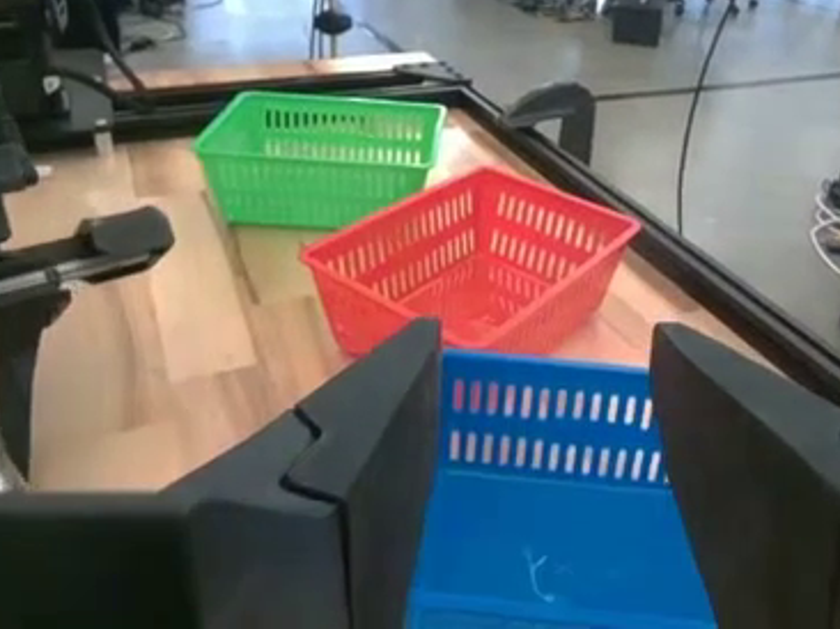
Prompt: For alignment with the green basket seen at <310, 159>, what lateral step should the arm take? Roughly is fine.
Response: left by 12cm

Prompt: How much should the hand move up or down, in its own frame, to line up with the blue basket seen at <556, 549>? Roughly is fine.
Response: down by 16cm

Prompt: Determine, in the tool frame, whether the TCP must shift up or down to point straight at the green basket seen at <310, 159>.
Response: down

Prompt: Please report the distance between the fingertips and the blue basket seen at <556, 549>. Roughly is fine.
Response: about 21cm

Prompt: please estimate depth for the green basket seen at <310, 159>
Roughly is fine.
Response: about 46cm

